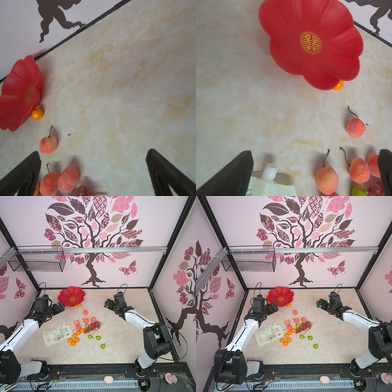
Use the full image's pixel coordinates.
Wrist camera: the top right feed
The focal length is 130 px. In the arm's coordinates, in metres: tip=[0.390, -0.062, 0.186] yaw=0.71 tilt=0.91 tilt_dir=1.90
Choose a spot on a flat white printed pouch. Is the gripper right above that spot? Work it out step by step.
Flat white printed pouch: pixel (270, 192)
Spot straight below the gripper: (272, 145)
Gap right in the picture ≈ 0.000 m
Gap up in the picture ≈ -0.062 m
Picture right, in the arm's axes = (cos(yaw), sin(yaw)) = (cos(0.71), sin(0.71)) = (0.758, 0.652)
Picture up, in the arm's axes = (-sin(yaw), cos(yaw)) = (-0.652, 0.758)
Move = gap right × picture right + gap up × picture up = 0.000 × (0.758, 0.652) + (-0.062) × (-0.652, 0.758) = (0.040, -0.047) m
Target = tip + move = (0.390, -0.062) + (0.040, -0.047) = (0.430, -0.109) m
Distance to move = √(0.040² + (-0.047)²) = 0.062 m
Lined up (within 0.02 m)? 0.062 ≥ 0.02, so no
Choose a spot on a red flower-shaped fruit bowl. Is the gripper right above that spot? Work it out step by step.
Red flower-shaped fruit bowl: pixel (292, 10)
Spot straight below the gripper: (272, 145)
Gap right in the picture ≈ 0.018 m
Gap up in the picture ≈ 0.284 m
Picture right, in the arm's axes = (cos(yaw), sin(yaw)) = (cos(0.71), sin(0.71)) = (0.758, 0.652)
Picture up, in the arm's axes = (-sin(yaw), cos(yaw)) = (-0.652, 0.758)
Move = gap right × picture right + gap up × picture up = 0.018 × (0.758, 0.652) + 0.284 × (-0.652, 0.758) = (-0.172, 0.227) m
Target = tip + move = (0.390, -0.062) + (-0.172, 0.227) = (0.218, 0.165) m
Distance to move = √((-0.172)² + 0.227²) = 0.285 m
Lined up (within 0.02 m)? 0.285 ≥ 0.02, so no
